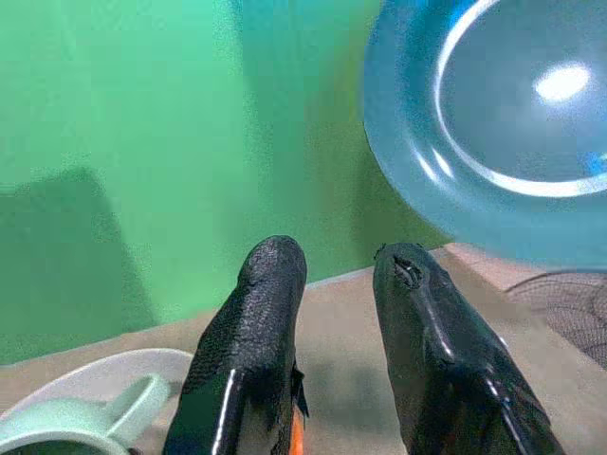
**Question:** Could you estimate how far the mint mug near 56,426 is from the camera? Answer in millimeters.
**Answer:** 192

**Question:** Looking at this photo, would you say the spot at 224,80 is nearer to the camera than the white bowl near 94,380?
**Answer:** no

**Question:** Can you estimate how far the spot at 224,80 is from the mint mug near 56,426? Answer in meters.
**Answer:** 0.285

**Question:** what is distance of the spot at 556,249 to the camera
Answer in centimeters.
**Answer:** 21.0

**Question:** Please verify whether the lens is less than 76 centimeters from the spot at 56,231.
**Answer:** yes

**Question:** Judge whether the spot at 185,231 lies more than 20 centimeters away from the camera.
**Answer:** yes

